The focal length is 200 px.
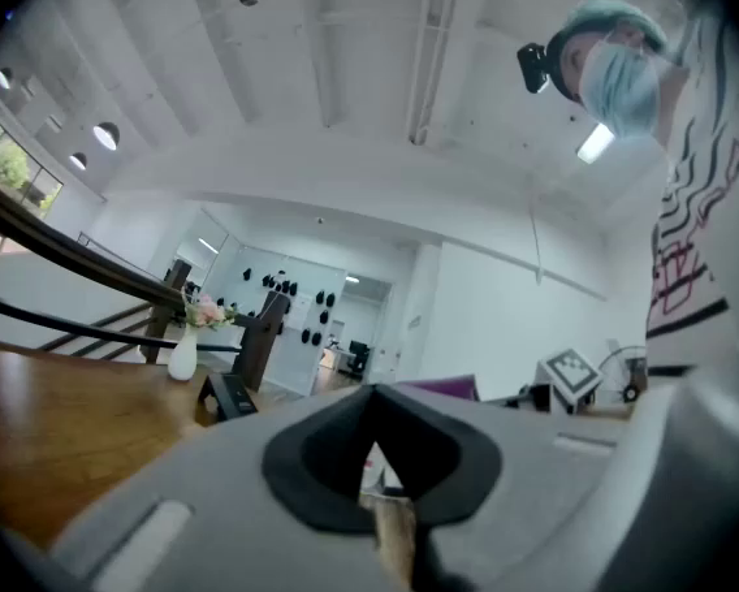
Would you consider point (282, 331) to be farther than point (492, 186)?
Yes

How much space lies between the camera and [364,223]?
2.156 m

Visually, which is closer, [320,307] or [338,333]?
[320,307]

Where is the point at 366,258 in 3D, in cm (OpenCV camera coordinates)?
(-7.1, -85.3, 436.8)

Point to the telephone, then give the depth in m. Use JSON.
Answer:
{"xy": [227, 394], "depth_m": 0.571}

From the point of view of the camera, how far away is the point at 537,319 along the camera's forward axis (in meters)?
1.824

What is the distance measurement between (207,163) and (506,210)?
15.257 feet

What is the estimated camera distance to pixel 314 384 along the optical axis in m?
3.852

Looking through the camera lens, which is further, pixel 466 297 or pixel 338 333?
pixel 338 333

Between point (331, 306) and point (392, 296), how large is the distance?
1315 millimetres

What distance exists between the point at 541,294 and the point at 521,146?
2.077 meters

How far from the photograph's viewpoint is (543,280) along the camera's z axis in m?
1.949

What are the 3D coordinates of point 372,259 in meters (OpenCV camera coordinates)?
(0.076, -0.824, 4.374)

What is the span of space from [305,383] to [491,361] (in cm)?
334.9

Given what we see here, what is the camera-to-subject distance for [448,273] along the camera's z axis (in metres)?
1.948

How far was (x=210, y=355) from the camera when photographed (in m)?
3.238

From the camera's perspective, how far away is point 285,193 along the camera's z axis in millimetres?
2111

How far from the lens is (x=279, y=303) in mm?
1751
